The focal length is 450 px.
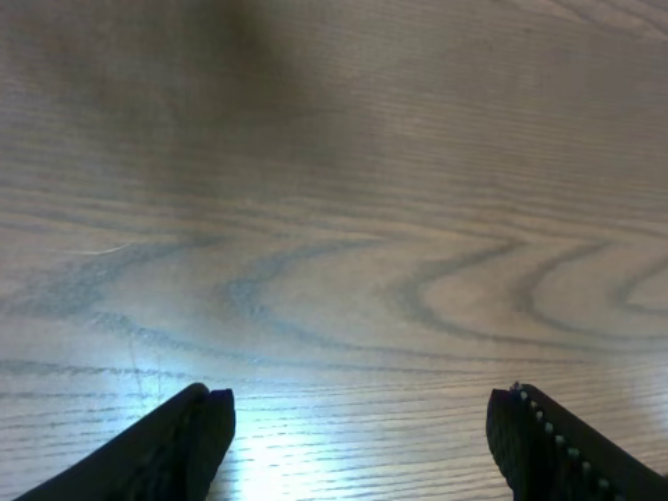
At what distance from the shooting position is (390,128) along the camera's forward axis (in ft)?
1.013

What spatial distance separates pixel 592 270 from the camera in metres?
0.352

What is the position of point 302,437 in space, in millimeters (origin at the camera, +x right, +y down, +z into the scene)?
(-20, 120, 291)

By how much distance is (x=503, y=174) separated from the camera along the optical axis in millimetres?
331

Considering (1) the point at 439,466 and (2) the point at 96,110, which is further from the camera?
(1) the point at 439,466

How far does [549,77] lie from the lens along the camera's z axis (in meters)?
0.343

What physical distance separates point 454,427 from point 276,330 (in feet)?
0.486

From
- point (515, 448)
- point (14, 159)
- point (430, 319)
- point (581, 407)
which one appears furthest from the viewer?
point (581, 407)

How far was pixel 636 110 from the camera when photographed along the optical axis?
1.200 ft

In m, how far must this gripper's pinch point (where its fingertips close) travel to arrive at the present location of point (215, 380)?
0.203

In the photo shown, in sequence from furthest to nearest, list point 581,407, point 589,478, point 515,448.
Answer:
point 581,407 > point 515,448 > point 589,478

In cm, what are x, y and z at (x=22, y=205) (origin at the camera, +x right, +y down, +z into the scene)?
(-16.8, -2.4, 25.4)

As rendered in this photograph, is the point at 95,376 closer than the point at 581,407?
Yes

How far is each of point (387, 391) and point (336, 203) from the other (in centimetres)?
13.2

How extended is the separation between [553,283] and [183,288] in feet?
0.882

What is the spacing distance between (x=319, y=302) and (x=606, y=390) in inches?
9.94

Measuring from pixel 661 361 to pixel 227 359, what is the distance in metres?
0.360

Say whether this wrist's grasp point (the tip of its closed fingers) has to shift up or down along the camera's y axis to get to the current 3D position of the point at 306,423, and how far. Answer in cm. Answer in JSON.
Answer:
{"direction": "down", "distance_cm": 7.8}

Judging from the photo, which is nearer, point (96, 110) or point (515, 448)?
point (515, 448)

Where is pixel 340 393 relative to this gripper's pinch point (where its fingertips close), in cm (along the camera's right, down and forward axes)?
(-0.1, 6.0, 20.3)

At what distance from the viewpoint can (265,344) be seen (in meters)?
0.286

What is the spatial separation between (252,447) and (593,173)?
1.075ft

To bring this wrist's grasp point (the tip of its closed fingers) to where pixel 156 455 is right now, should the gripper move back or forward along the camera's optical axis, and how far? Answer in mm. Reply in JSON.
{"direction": "back", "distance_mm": 23}

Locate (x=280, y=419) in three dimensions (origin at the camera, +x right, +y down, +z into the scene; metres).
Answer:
(-0.033, 0.107, 0.288)

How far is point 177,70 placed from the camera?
0.900ft

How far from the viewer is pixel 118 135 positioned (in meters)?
0.266

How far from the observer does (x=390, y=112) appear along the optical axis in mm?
309
